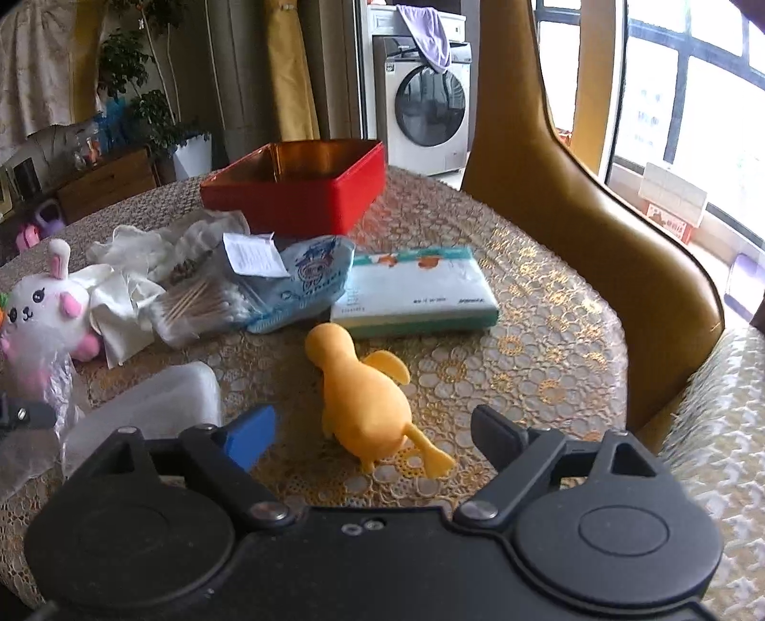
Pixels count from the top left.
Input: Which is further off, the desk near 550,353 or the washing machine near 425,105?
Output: The washing machine
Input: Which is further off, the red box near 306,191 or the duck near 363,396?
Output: The red box
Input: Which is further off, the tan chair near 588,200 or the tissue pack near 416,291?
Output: The tan chair
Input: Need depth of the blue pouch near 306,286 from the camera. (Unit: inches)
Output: 10.6 in
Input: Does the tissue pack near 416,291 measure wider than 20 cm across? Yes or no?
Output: No
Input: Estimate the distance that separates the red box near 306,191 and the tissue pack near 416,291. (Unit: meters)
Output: 0.151 m
